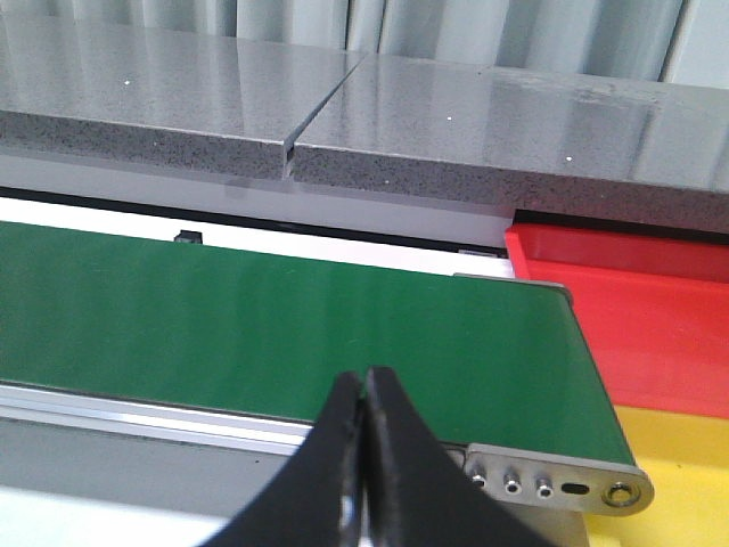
forward distance from fingertips along the gripper's pointing direction to the green conveyor belt @ (112, 316) ... 0.184 meters
L/R of the green conveyor belt @ (112, 316) w.r.t. gripper ... Left
